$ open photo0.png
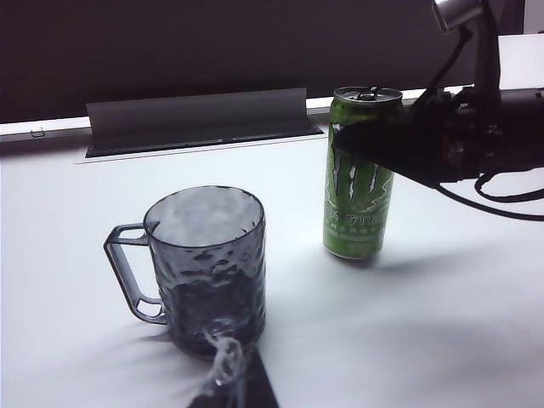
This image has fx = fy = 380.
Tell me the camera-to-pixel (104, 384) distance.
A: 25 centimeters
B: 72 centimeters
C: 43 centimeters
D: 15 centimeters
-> A
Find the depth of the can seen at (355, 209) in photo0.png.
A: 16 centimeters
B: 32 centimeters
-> B
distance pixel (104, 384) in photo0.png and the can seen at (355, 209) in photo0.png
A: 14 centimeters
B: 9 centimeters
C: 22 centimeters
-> C
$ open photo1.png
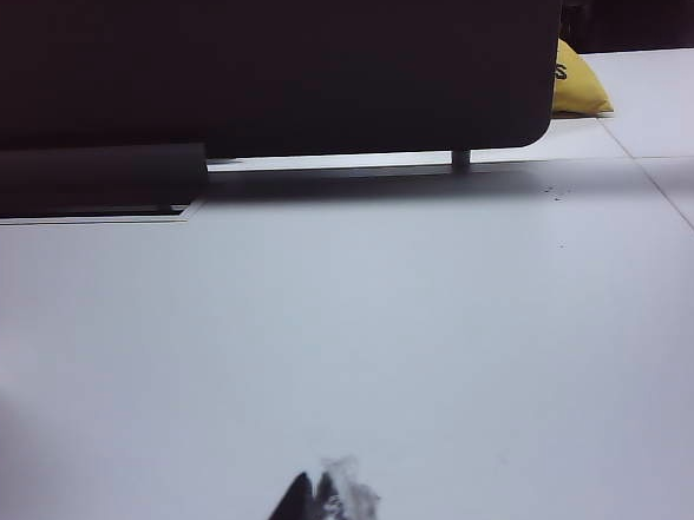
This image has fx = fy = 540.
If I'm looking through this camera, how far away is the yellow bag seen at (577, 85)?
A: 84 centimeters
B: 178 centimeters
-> A
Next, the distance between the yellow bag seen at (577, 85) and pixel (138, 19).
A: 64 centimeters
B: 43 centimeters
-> A
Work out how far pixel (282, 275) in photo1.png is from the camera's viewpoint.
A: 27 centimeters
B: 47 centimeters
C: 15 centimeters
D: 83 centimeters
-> B
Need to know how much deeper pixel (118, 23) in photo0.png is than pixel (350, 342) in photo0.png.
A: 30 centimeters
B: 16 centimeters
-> A
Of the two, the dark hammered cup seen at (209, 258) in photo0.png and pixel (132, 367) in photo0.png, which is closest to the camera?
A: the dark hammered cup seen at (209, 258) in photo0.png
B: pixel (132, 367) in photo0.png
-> A
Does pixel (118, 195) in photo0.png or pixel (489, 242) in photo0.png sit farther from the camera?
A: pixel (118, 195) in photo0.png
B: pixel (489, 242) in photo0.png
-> A
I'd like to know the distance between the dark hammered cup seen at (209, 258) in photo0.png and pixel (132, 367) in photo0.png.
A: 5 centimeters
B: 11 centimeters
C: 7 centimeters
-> B
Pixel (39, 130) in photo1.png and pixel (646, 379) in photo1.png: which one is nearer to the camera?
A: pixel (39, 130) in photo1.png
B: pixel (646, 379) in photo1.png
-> B
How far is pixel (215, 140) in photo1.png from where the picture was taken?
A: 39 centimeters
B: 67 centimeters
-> B
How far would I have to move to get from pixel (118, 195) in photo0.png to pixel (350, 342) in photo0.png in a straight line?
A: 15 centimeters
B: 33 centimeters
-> B
